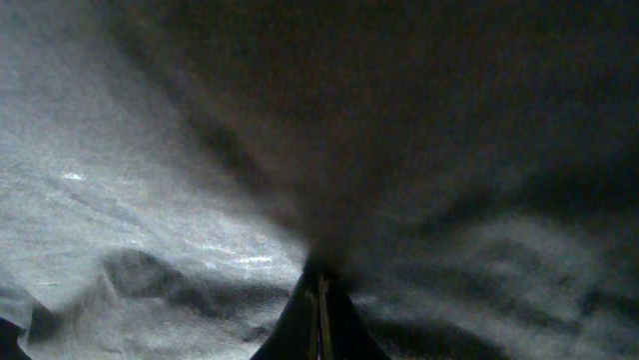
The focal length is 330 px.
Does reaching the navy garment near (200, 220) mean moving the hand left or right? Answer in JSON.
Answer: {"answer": "left"}
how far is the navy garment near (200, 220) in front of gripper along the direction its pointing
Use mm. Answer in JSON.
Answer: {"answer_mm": 13}
